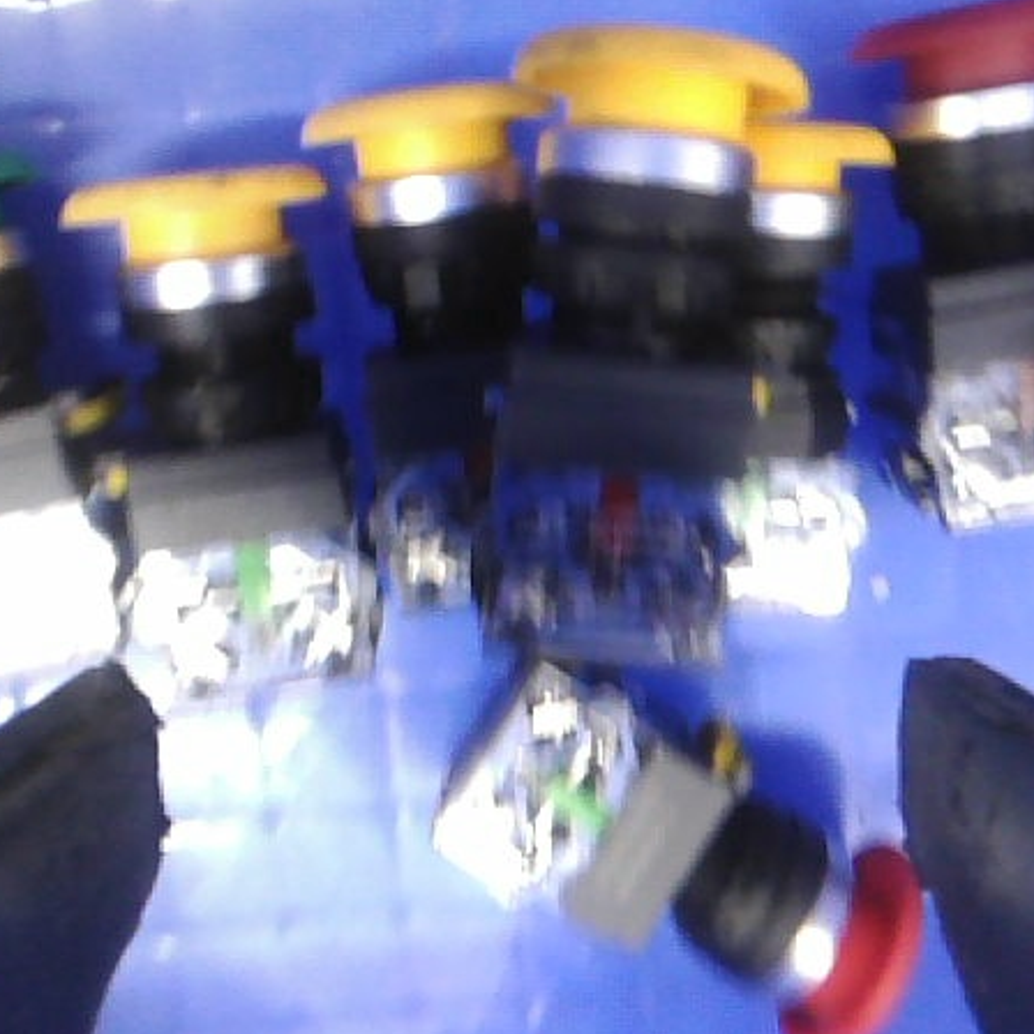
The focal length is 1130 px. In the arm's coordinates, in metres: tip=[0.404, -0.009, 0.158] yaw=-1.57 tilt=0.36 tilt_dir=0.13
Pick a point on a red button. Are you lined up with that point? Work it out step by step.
Red button: pixel (991, 45)
Where the gripper would land: (527, 689)
Gap right in the image ≈ 0.063 m
Gap up in the image ≈ 0.098 m
Image right, in the arm's axes = (cos(yaw), sin(yaw)) = (cos(-1.57), sin(-1.57)) = (0.001, -1.000)
Image up, in the arm's axes = (-sin(yaw), cos(yaw)) = (1.000, 0.001)
Move = gap right × image right + gap up × image up = 0.063 × (0.001, -1.000) + 0.098 × (1.000, 0.001) = (0.098, -0.063) m
Target = tip + move = (0.404, -0.009) + (0.098, -0.063) = (0.502, -0.072) m
Distance to move = √(0.098² + (-0.063)²) = 0.117 m
Lined up (within 0.02 m)? 0.117 ≥ 0.02, so no
